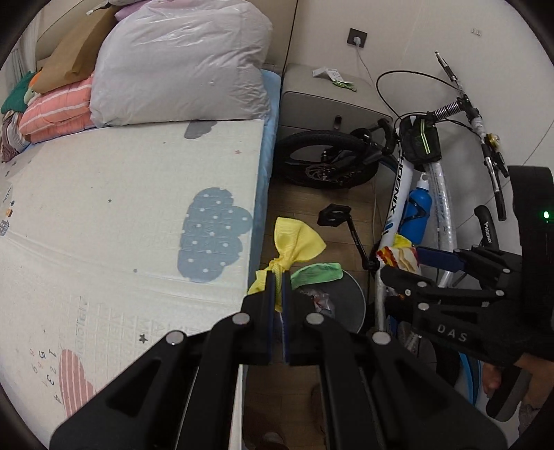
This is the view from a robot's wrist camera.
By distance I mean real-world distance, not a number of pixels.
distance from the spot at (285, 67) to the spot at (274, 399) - 133.2 centimetres.
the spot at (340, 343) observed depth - 6.5 centimetres.
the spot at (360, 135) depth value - 62.8 centimetres.
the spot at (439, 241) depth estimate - 40.6 centimetres.
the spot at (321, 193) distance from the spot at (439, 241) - 66.2 centimetres.
